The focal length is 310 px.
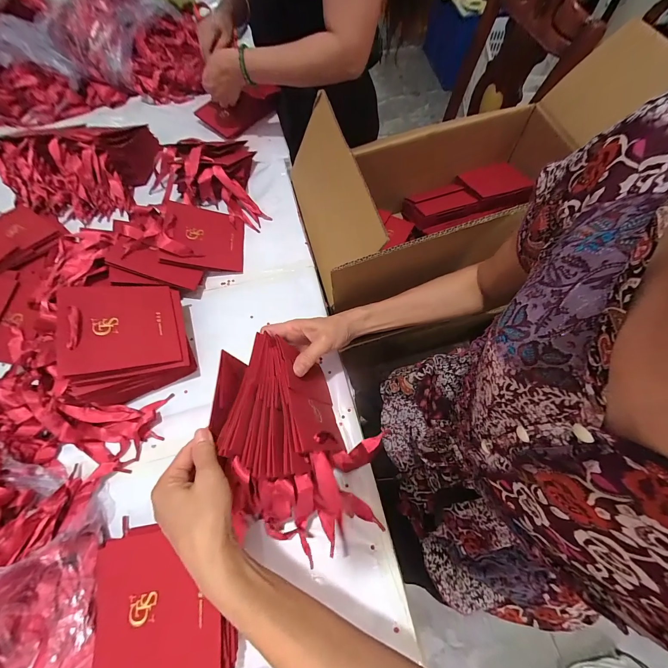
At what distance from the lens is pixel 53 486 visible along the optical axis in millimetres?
421

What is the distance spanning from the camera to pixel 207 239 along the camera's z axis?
1.900 ft

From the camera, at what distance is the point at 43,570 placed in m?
0.351

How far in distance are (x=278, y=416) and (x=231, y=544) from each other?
4.76 inches

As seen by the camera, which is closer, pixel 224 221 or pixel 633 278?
pixel 633 278

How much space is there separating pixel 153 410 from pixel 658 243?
56.3 cm

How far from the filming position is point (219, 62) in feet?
2.093

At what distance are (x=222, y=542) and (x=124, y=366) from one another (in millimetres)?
287

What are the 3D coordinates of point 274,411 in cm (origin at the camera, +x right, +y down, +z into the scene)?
(-6.5, 8.5, 33.7)

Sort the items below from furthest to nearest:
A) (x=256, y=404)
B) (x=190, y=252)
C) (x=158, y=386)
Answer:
(x=190, y=252) > (x=158, y=386) > (x=256, y=404)

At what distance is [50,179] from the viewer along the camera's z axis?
65.2cm

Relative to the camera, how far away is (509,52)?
0.948m

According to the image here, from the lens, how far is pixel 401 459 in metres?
0.521

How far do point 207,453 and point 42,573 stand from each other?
0.874 feet

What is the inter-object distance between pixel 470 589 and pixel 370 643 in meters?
0.296

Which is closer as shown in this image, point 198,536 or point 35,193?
point 198,536

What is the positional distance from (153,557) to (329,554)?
203 mm

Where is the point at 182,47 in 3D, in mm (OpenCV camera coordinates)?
(-461, -868, 933)

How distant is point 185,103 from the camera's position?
852mm

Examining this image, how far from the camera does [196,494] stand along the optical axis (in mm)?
264

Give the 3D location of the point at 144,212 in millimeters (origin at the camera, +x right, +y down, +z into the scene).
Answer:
(-341, -218, 553)

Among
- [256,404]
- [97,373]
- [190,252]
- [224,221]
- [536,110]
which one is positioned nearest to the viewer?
[256,404]

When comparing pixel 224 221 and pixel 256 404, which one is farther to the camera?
pixel 224 221
